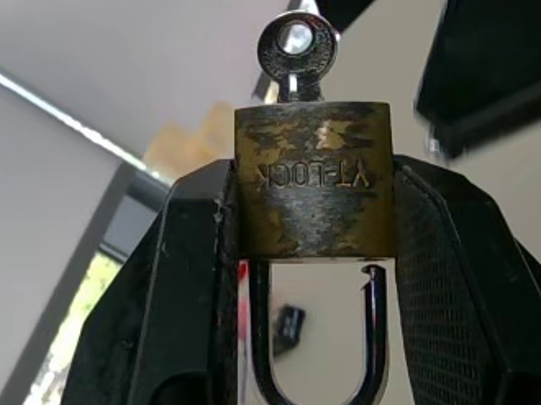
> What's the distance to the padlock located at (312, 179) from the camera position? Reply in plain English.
From the viewpoint of this photo, the padlock located at (312, 179) is 9.4 cm away.
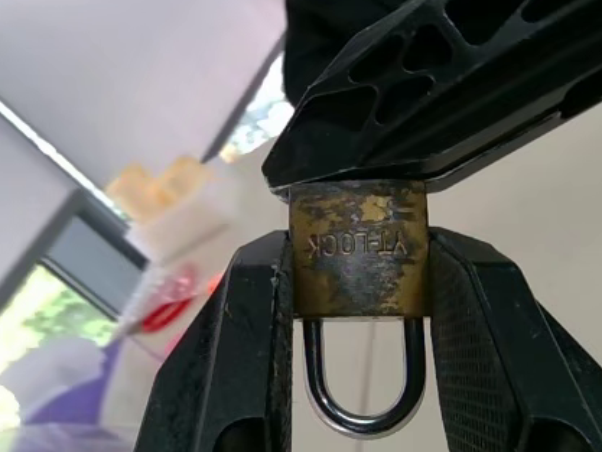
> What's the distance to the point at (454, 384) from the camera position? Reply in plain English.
From the viewpoint of this photo, the point at (454, 384) is 8.3 cm away.
